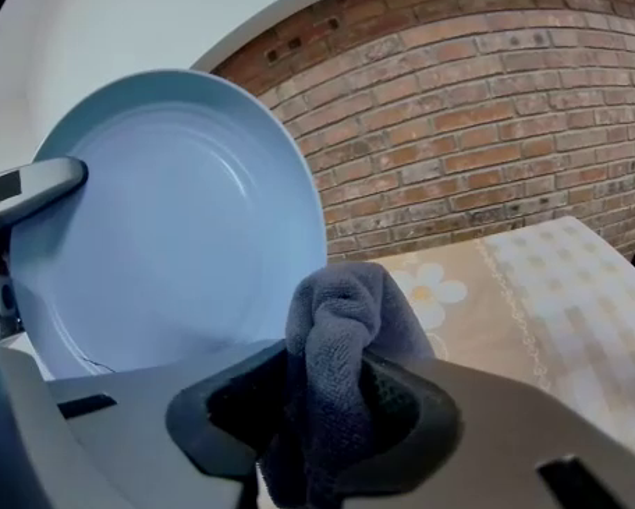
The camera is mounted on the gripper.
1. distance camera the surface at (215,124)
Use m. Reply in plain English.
Maybe 0.127 metres.
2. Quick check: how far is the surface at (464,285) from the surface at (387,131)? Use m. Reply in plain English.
Close to 0.431 metres.
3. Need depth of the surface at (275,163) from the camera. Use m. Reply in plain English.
Around 0.142 metres.
